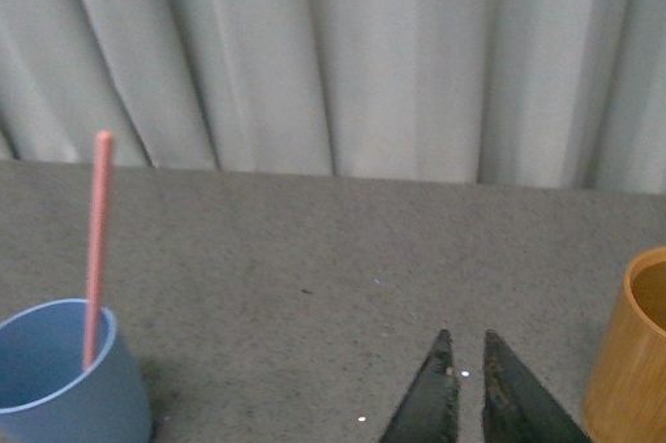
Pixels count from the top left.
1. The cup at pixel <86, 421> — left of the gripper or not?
Yes.
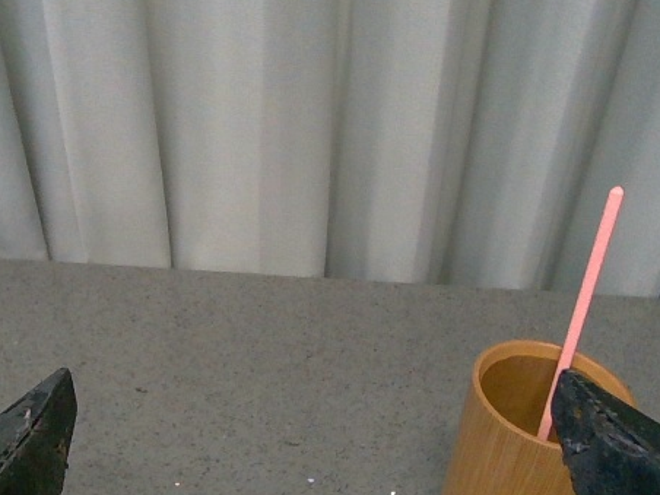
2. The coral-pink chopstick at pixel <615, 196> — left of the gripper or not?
No.
